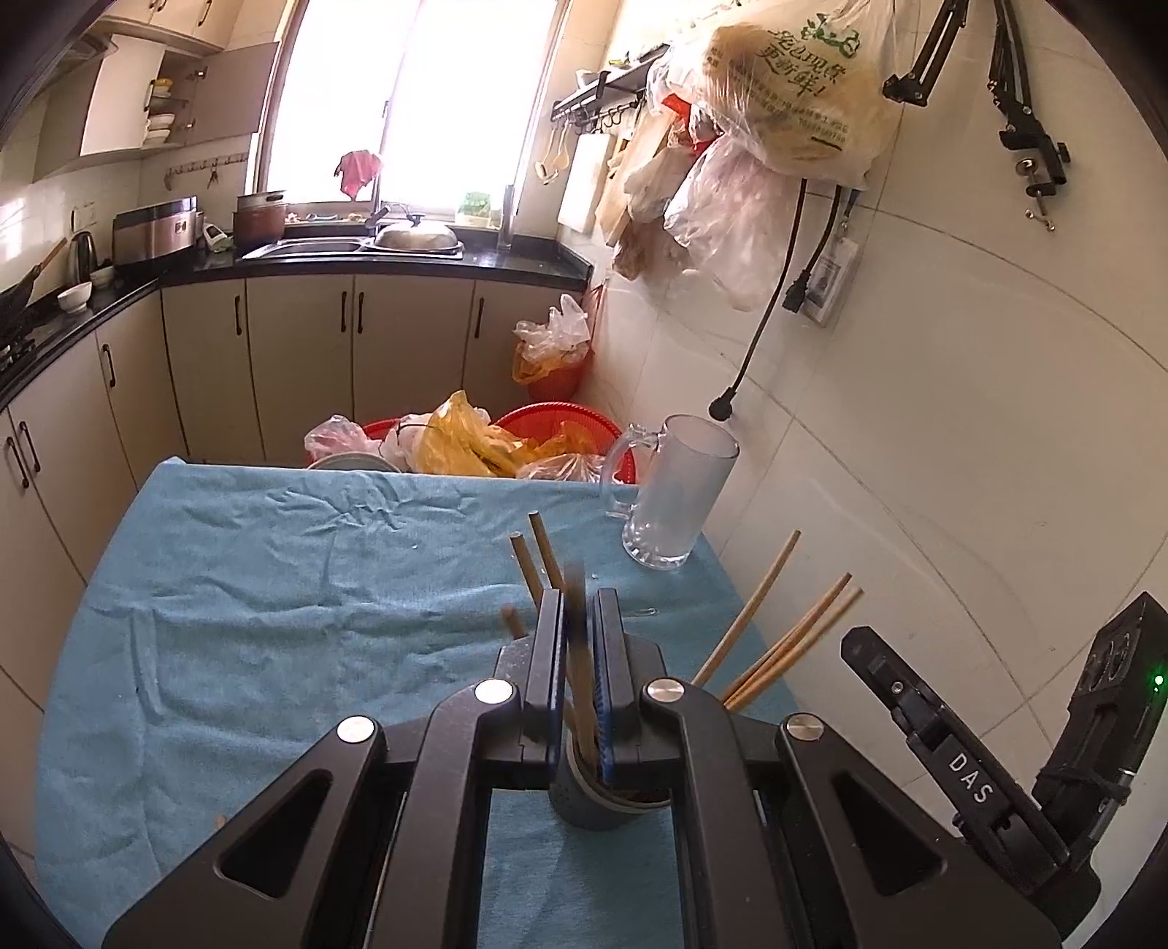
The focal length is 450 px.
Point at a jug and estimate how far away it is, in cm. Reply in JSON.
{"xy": [683, 459], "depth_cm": 41.3}
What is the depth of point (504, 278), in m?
1.223
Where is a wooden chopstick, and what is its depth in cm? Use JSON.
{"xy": [744, 617], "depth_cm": 23.3}
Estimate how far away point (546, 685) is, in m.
0.082
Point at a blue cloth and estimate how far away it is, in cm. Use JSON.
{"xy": [253, 607], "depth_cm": 30.4}
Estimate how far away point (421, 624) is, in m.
0.350
